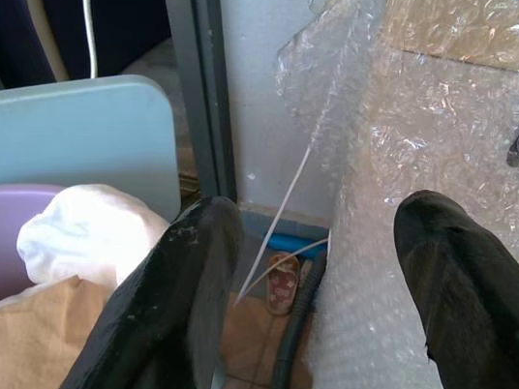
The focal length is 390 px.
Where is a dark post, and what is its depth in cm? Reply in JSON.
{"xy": [200, 78], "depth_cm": 78.5}
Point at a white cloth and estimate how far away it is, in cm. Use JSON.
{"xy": [89, 234], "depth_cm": 32.6}
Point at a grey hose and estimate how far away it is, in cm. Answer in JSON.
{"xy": [292, 349], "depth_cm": 85.1}
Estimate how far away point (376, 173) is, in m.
0.182
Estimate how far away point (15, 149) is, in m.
0.361
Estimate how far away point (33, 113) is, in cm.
35.5
